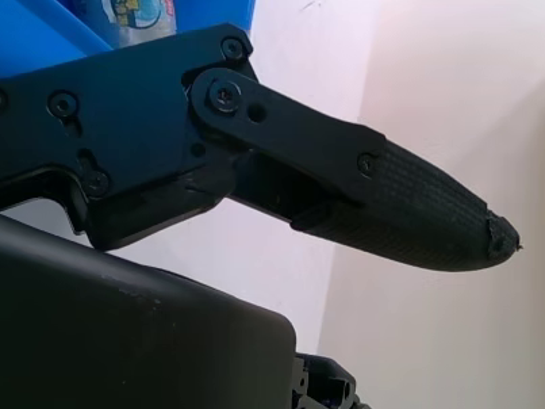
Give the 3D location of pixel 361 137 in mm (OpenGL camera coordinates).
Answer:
(16, 12, -94)

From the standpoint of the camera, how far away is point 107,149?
80 mm

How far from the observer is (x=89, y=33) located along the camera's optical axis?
167 mm

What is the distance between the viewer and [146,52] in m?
0.09

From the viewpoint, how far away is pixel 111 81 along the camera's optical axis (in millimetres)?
82

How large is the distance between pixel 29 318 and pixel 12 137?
2.9 cm

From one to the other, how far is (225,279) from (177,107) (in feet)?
1.06

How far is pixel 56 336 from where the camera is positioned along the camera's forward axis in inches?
2.38

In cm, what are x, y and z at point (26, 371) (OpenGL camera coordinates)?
(-2.7, -1.8, -5.8)

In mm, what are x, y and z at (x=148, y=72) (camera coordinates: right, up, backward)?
(-20, 21, -84)

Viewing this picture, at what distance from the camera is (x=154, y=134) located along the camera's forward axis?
8.3 cm

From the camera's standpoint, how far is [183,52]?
8.7 centimetres

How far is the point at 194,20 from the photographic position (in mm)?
279

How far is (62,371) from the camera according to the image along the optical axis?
0.200ft
